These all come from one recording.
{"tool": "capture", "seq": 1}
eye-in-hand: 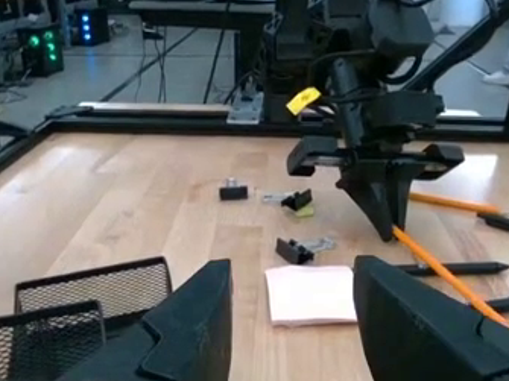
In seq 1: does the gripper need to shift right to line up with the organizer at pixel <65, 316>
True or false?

False.

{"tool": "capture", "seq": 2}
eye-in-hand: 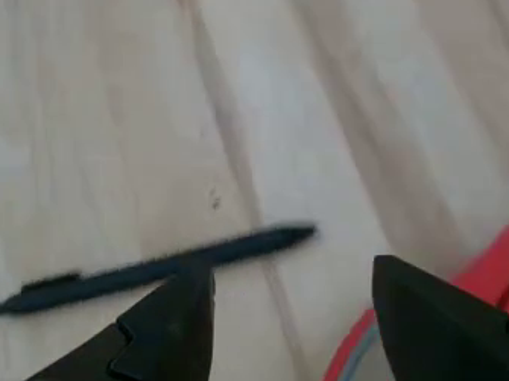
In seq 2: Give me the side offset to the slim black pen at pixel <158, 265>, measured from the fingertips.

Left by 4.5 centimeters.

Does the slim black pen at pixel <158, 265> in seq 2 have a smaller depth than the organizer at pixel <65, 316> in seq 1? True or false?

True.

